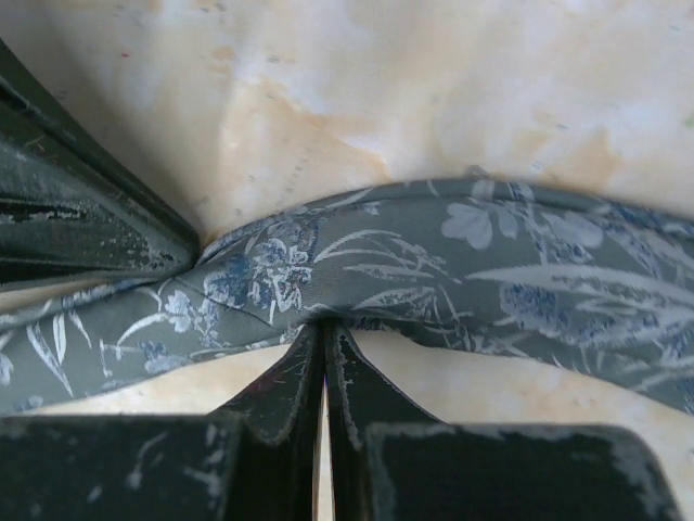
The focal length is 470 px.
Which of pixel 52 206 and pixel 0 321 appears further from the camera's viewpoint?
pixel 0 321

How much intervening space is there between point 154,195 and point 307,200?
0.05m

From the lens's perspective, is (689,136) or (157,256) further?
(157,256)

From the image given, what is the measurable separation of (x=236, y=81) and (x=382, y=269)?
2.84 inches

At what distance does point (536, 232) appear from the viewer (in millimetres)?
118

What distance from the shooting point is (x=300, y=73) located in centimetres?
13.6

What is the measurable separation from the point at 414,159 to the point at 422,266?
0.03 m

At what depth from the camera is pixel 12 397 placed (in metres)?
0.17

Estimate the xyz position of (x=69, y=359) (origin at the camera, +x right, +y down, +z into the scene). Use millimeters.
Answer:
(-98, 35, 163)

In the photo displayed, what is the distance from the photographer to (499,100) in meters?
0.13

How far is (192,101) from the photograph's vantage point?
0.476ft

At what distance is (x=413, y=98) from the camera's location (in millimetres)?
130

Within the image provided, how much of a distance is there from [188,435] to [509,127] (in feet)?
0.39

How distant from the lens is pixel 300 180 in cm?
14.3

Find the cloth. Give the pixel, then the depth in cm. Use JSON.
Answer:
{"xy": [529, 271], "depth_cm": 11.9}

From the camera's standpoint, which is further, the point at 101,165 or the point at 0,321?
the point at 0,321

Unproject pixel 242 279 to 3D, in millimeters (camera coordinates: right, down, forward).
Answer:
(-31, 6, 138)

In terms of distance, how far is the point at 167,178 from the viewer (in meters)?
0.15
